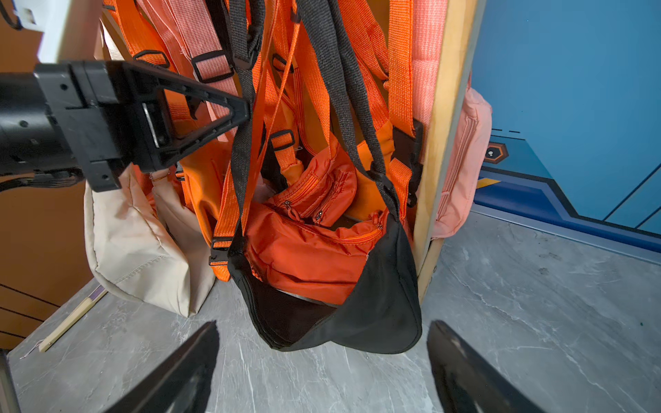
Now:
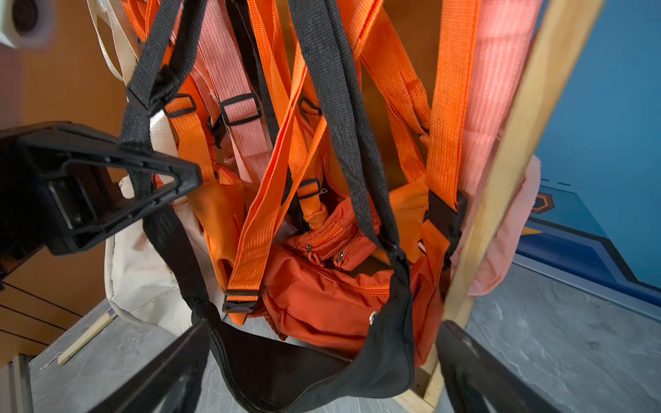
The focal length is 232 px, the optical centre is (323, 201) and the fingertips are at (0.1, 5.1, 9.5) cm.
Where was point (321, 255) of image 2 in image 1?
[300, 211]
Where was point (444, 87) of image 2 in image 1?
[396, 17]
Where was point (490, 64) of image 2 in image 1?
out of view
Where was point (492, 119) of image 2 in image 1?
[436, 44]
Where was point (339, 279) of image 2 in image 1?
[320, 233]
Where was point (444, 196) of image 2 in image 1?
[404, 127]
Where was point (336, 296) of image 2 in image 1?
[318, 246]
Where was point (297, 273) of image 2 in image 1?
[279, 228]
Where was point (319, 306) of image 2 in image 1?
[302, 258]
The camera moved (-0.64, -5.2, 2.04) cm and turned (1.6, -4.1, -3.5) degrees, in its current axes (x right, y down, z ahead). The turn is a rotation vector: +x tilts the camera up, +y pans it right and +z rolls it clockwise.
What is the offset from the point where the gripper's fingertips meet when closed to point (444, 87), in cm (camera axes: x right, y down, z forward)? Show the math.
In image 1: (396, 17)
Lens distortion: small, but non-square pixels can throw off triangulation
Depth ~ 16.4 cm
Right of the camera ~ 8.6 cm
Down from the camera ~ -7.6 cm
Offset = (right, down, depth) - fingertips = (8.6, -7.6, 16.4) - (0.1, 5.1, 9.5) = (8.5, -12.7, 6.9) cm
Between the fingers? no
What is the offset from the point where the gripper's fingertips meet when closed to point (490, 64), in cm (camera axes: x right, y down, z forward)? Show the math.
In image 1: out of view, so can't triangulate
Depth ~ 13.9 cm
Right of the camera ~ 10.0 cm
Down from the camera ~ -7.7 cm
Offset = (right, down, depth) - fingertips = (10.0, -7.7, 13.9) - (0.1, 5.1, 9.5) = (9.9, -12.8, 4.4) cm
Between the fingers? no
